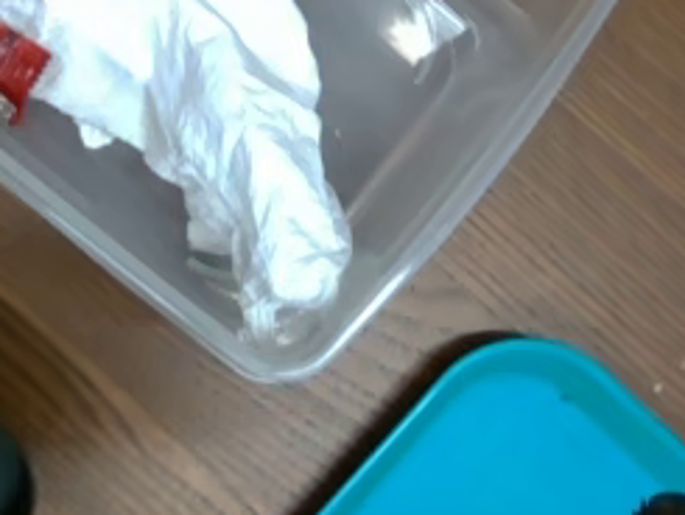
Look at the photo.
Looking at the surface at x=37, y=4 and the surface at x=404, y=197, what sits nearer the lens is the surface at x=37, y=4.
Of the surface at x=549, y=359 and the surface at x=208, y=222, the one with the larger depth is the surface at x=549, y=359.
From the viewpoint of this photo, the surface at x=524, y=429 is 39.6 cm away.
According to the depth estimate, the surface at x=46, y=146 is 35.1 cm from the camera.
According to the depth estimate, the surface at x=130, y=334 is 36.0 cm from the camera.
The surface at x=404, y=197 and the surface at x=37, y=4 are 16.4 cm apart.
